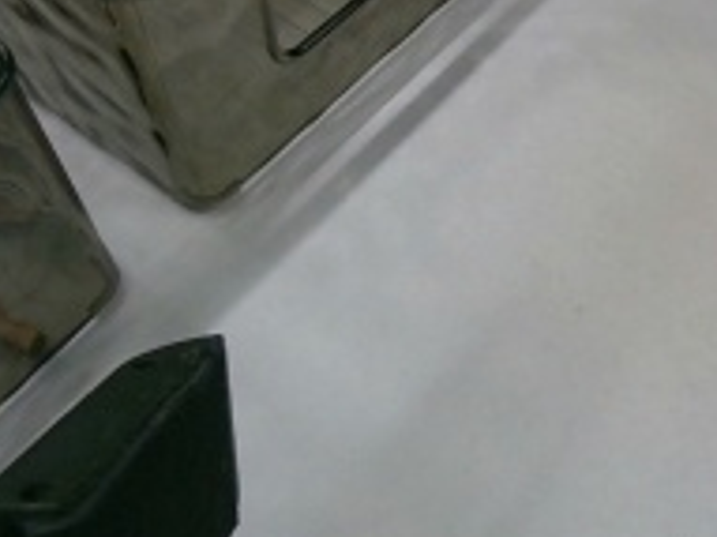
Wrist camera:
Checking the spot at (x=369, y=302) against the spot at (x=452, y=95), the farther from the camera turns out to be the spot at (x=452, y=95).
The distance from the camera to the spot at (x=152, y=520) is 0.078 m.
Straight-line distance, the spot at (x=152, y=520) to the spot at (x=534, y=80): 0.213 m.
The spot at (x=534, y=80) lies at roughly 0.259 m from the camera.
The actual distance between the spot at (x=591, y=384) and the spot at (x=152, y=283) is close to 0.119 m.
The spot at (x=152, y=283) sits 0.226 m from the camera.
Measured from the camera, the spot at (x=91, y=16) is 0.186 m away.
